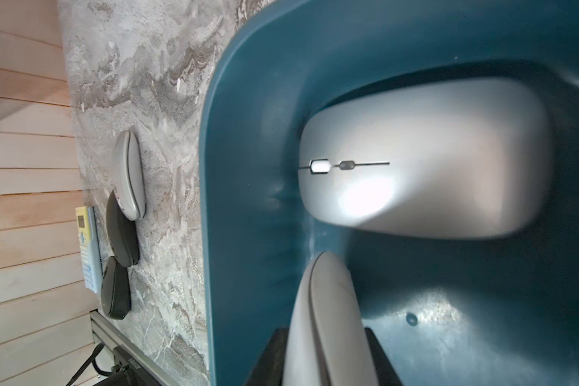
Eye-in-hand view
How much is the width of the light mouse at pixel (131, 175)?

That'd be about 1.3 in.

